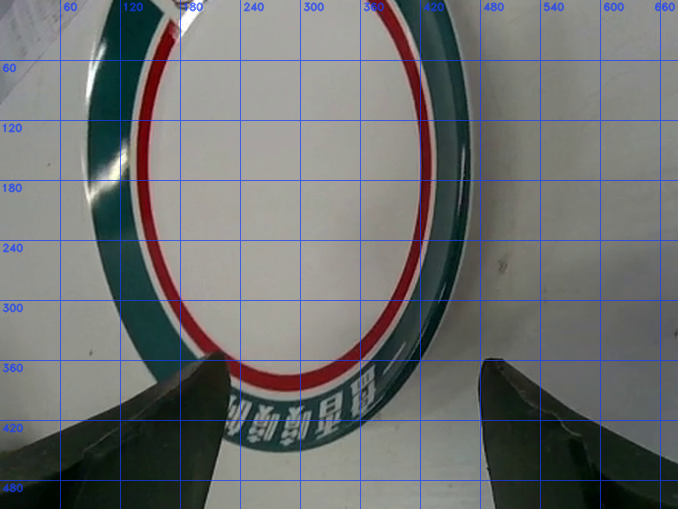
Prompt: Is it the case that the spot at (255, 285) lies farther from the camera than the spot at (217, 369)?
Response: yes

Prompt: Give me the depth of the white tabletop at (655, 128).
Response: 5.6 inches

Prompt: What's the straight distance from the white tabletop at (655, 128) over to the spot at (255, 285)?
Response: 5.9 inches

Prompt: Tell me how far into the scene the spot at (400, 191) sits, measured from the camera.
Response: 7.3 inches

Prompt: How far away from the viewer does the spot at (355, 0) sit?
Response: 7.5 inches

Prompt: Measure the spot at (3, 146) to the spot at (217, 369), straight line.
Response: 13.3 inches

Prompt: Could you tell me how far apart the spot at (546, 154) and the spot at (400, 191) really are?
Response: 1.8 inches

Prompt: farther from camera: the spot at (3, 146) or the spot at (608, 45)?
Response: the spot at (3, 146)

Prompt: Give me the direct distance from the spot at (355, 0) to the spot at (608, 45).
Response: 3.1 inches

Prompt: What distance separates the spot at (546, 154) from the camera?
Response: 6.3 inches

